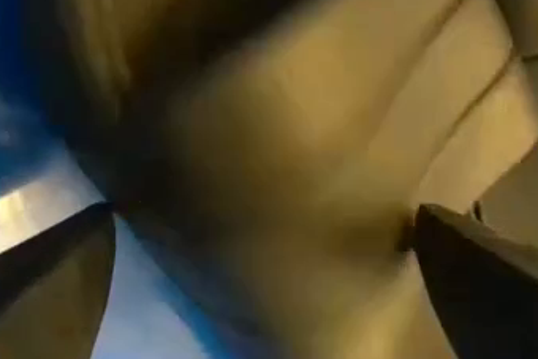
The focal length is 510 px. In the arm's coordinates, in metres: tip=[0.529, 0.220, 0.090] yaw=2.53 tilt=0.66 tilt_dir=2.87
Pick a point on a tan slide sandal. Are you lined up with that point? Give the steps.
Tan slide sandal: pixel (296, 117)
Spot straight below the gripper: (268, 225)
Offset right in the picture ≈ -0.004 m
Offset up in the picture ≈ 0.024 m
Picture right, in the arm's axes = (cos(yaw), sin(yaw)) = (cos(2.53), sin(2.53)) = (-0.819, 0.574)
Picture up, in the arm's axes = (-sin(yaw), cos(yaw)) = (-0.574, -0.819)
Move = offset right · picture right + offset up · picture up = -0.004 · (-0.819, 0.574) + 0.024 · (-0.574, -0.819) = (-0.011, -0.022) m
New position = tip + move = (0.529, 0.220) + (-0.011, -0.022) = (0.518, 0.198) m
Distance to move = √((-0.011)² + (-0.022)²) = 0.025 m
Lined up (within 0.02 m)? 0.025 ≥ 0.02, so no
